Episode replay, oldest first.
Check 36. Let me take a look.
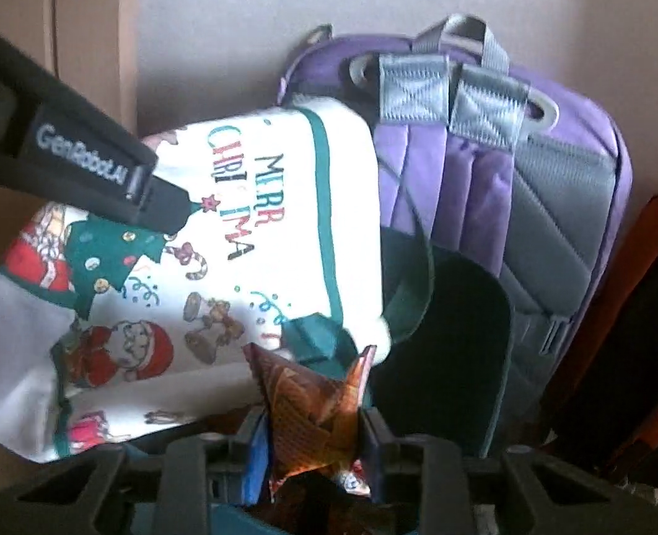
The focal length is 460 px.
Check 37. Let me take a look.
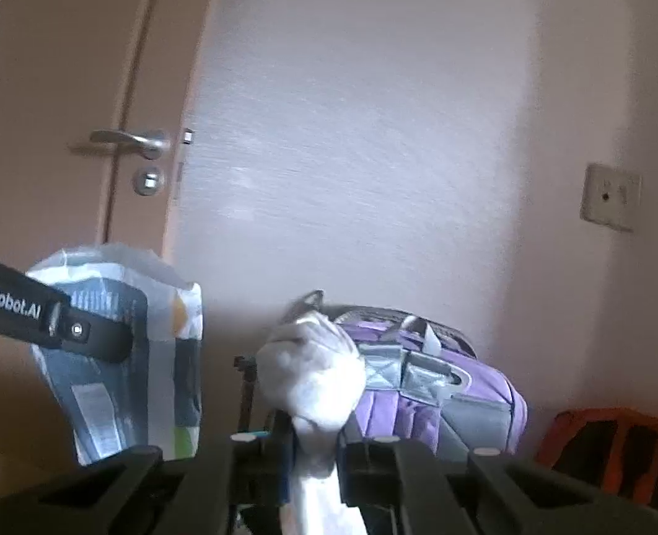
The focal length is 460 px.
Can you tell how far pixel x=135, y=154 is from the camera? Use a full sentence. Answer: Pixel x=135, y=154 has a depth from the camera of 75.8 cm.
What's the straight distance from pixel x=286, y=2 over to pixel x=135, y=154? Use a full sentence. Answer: The segment joining pixel x=286, y=2 and pixel x=135, y=154 has a length of 39.4 cm.
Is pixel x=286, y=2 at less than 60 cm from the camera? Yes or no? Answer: no
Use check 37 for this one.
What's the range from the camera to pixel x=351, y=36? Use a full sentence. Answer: Pixel x=351, y=36 sits 72.4 cm from the camera.
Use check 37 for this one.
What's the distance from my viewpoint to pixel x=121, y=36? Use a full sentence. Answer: The z-distance from the camera to pixel x=121, y=36 is 74.3 cm.
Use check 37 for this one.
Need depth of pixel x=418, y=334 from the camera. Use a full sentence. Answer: From where the picture was taken, pixel x=418, y=334 is about 50.5 cm away.
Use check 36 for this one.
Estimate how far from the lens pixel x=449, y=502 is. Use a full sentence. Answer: The distance from the camera to pixel x=449, y=502 is 6.6 cm.
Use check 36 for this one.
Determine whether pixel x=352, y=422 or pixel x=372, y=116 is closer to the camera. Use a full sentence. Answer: Out of pixel x=352, y=422 and pixel x=372, y=116, closest to the camera is pixel x=352, y=422.
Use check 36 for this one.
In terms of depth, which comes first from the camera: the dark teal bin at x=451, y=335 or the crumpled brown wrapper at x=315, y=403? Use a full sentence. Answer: Comparing how far the dark teal bin at x=451, y=335 and the crumpled brown wrapper at x=315, y=403 are from the camera, the nearer is the crumpled brown wrapper.
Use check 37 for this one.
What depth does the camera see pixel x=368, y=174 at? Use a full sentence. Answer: Measured from the camera, pixel x=368, y=174 is 73.1 cm away.
